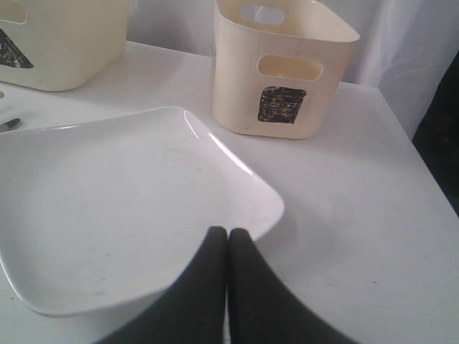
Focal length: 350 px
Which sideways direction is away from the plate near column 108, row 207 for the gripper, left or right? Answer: Right.
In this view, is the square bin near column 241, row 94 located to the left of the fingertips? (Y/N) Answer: N.
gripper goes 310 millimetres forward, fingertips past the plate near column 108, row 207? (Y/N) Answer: Y.
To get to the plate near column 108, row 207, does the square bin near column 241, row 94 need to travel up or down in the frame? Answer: Down.
